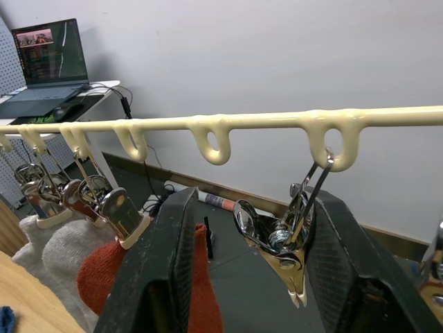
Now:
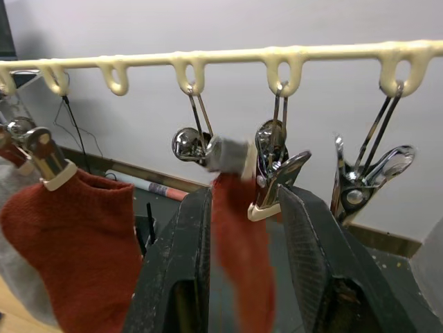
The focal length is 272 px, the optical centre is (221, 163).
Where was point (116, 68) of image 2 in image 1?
moved
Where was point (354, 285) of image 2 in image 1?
on the gripper
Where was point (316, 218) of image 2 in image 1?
on the gripper
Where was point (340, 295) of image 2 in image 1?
on the gripper
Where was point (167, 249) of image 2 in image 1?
on the gripper
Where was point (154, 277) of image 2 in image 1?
on the gripper
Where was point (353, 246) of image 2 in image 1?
on the gripper
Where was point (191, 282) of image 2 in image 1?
on the gripper
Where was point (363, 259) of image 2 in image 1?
on the gripper
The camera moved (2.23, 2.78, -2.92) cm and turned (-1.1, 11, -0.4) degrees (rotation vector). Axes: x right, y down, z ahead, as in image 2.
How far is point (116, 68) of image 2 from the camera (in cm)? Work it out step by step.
Match in image 1: it moved, so can't triangulate
Estimated depth ≈ 13.9 cm
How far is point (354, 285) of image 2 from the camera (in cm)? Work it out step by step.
Match in image 1: it moves with the camera, so can't triangulate
Estimated depth ≈ 5.9 cm
